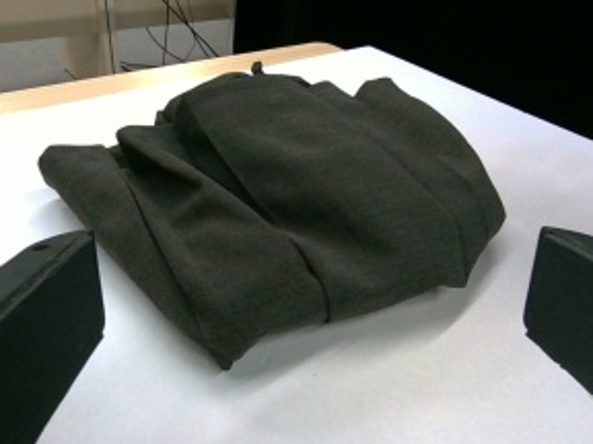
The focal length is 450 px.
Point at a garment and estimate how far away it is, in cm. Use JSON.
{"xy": [285, 202], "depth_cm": 26.1}
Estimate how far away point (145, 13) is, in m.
1.56
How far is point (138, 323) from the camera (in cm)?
24.9
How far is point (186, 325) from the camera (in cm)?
22.3
